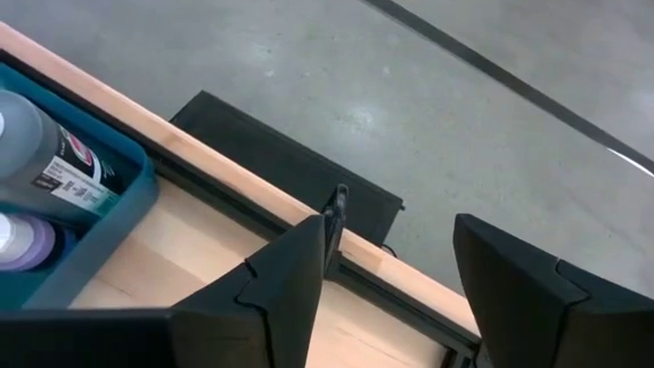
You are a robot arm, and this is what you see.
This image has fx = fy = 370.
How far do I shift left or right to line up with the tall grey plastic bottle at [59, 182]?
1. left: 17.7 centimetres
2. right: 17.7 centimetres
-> 1
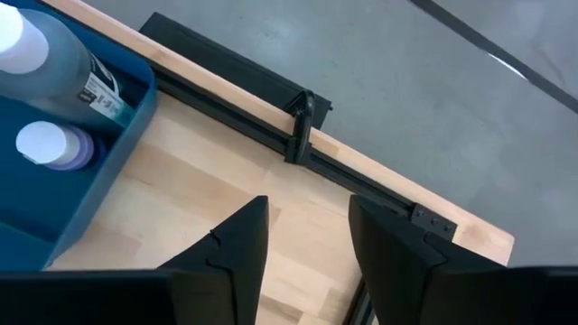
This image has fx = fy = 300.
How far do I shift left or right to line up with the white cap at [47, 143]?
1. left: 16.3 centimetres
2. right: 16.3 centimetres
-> 1
